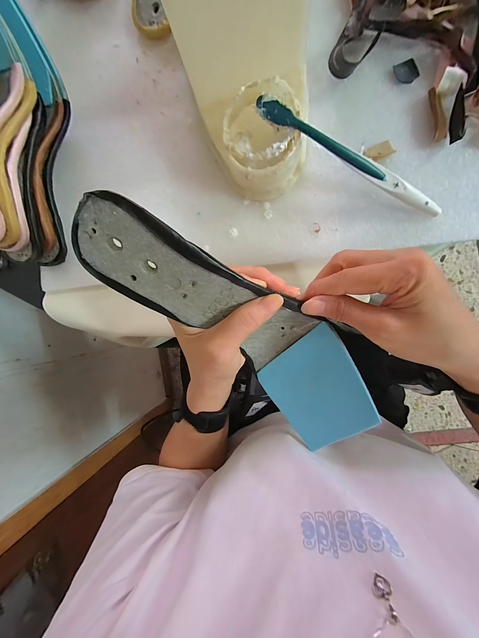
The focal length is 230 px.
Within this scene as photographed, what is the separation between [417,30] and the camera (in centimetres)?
20.5

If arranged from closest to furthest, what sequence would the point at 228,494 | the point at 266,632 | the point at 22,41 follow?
1. the point at 266,632
2. the point at 228,494
3. the point at 22,41

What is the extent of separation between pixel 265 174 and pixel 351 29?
0.557ft

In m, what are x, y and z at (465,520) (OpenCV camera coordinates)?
(0.151, 0.135, 0.155)

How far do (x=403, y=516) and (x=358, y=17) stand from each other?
1.404 ft

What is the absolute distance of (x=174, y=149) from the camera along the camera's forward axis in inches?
10.25

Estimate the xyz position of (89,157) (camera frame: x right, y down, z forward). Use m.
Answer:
(-0.168, -0.181, 0.261)

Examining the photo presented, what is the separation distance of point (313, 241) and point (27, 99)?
1.016 feet

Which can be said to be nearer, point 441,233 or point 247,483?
point 247,483

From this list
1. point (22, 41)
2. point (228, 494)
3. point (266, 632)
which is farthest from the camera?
point (22, 41)

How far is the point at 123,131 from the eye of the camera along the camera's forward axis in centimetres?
26.1

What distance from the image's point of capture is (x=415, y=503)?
0.169 metres

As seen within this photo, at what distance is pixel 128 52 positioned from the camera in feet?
0.856

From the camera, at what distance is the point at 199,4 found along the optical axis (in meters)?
0.174

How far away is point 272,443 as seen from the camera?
22.2cm

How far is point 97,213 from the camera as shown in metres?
0.125

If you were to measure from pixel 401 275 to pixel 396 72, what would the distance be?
0.229 meters

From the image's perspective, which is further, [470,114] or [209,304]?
[470,114]

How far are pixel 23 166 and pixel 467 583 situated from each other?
0.471m

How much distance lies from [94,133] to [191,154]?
110 millimetres

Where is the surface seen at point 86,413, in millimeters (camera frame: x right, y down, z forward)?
(-386, 239, 585)

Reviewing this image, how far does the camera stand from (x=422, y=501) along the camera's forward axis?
169 millimetres
